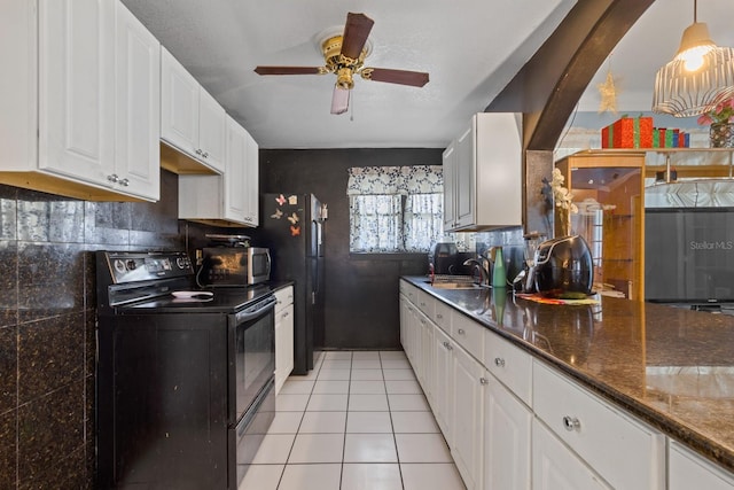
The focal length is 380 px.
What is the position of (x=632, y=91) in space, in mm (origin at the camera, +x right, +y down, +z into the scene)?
(2099, -1215, 2969)

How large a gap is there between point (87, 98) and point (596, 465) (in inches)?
72.9

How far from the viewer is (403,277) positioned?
13.4 feet

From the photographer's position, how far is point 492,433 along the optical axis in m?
1.36

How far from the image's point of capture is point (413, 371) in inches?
138

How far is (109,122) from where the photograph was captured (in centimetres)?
145

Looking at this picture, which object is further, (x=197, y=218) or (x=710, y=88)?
(x=197, y=218)

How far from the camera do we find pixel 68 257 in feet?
5.35

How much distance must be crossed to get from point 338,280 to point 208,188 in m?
2.06

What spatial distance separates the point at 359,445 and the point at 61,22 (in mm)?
2348

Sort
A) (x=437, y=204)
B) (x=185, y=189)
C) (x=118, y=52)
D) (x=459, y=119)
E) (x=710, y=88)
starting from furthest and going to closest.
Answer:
(x=437, y=204)
(x=459, y=119)
(x=185, y=189)
(x=710, y=88)
(x=118, y=52)

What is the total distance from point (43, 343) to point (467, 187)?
8.35 ft

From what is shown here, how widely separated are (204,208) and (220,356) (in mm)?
1276

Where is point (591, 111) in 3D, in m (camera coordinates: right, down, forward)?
(1.84, -1.09, 3.08)

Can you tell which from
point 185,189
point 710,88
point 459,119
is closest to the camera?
point 710,88

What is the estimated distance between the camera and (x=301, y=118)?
3.46 m

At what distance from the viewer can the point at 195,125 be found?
218cm

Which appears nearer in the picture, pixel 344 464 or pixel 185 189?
pixel 344 464

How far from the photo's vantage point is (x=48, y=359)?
151cm

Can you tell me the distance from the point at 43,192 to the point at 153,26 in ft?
3.72

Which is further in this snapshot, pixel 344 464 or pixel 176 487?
pixel 344 464

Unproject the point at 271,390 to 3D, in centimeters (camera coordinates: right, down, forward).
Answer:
(-62, 95, 244)

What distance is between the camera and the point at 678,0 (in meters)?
1.93
